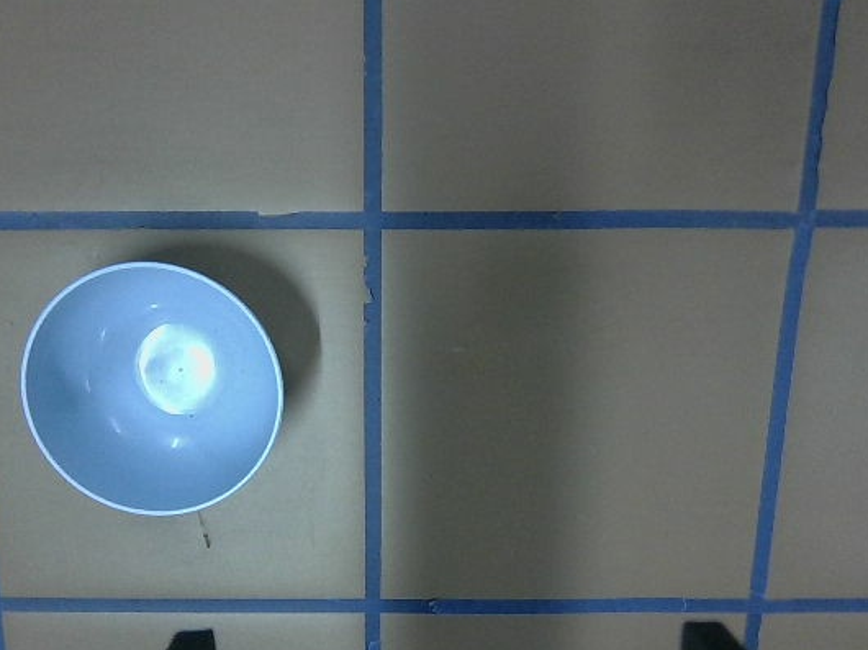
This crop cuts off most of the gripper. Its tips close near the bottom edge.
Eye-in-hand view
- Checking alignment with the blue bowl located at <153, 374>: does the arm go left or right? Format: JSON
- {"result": "left"}
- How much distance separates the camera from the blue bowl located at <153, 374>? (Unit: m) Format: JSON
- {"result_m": 0.445}
